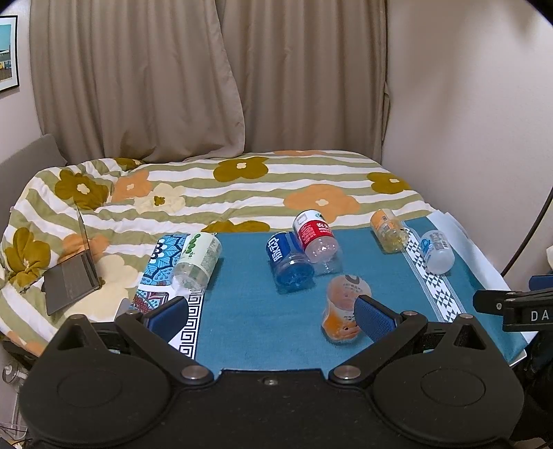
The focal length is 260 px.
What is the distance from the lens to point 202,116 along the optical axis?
127.6cm

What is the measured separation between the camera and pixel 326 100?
4.431ft

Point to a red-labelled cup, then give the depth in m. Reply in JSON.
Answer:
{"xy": [316, 235], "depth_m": 0.441}

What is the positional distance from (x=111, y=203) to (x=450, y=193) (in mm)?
1575

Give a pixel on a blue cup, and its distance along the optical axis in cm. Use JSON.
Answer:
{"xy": [289, 261], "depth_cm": 39.2}

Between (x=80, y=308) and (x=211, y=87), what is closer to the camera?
(x=80, y=308)

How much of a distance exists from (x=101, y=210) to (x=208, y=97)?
801 millimetres

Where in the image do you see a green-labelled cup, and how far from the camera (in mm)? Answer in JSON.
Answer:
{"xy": [198, 257], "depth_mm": 402}

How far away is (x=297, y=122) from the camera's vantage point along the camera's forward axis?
142.4 centimetres

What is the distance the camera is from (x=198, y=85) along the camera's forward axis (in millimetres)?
1157

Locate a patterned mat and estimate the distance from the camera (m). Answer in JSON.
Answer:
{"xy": [156, 276], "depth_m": 0.447}

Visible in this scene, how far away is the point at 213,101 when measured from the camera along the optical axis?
1226 millimetres

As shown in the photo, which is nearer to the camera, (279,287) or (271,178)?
(279,287)

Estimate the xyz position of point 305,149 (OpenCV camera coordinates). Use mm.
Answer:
(210, -568, 1540)

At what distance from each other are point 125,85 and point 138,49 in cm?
23.0

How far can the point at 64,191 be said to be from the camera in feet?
2.957

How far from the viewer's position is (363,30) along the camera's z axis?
103.6 cm

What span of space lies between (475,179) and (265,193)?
34.99 inches

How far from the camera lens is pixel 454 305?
36.9 cm

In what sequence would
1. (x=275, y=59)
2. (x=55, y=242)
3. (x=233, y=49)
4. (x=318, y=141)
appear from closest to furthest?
1. (x=55, y=242)
2. (x=233, y=49)
3. (x=275, y=59)
4. (x=318, y=141)

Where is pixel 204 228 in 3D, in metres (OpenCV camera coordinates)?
(-0.235, -0.041, 0.889)

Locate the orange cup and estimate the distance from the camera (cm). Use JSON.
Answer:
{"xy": [342, 307], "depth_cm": 29.2}

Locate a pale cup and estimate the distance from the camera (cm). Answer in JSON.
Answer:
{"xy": [437, 250], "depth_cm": 40.7}
